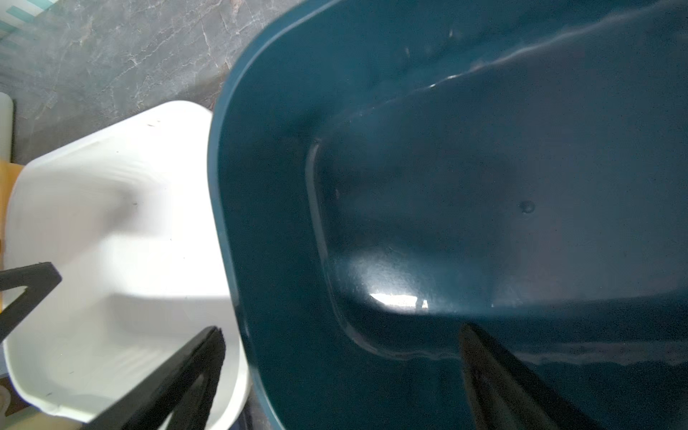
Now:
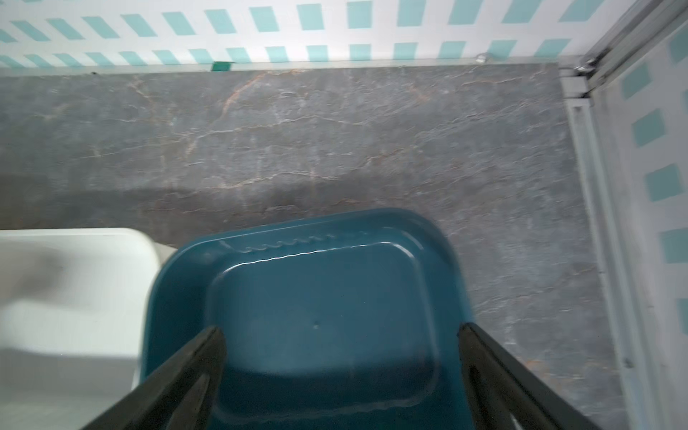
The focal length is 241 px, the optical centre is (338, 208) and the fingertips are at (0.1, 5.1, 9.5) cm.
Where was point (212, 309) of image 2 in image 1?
[320, 206]
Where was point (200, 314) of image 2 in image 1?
[308, 216]
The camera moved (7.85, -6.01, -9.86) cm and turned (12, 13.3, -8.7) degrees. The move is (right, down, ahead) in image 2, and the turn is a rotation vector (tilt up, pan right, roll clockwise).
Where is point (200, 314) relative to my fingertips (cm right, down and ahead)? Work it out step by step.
Same point in image 1: (308, 216)
Lens distortion: small, but non-square pixels can throw off triangulation
Depth by eye ≈ 23.2 cm
Right of the camera ≈ -13.4 cm
Down from the camera ≈ 9.5 cm
Offset = (right, down, depth) − fingertips = (-13.4, 9.5, 23.2) − (0.1, 5.1, 9.5) = (-13.5, 4.4, 13.7) cm
If I closed now, would that point be between the fingertips? no
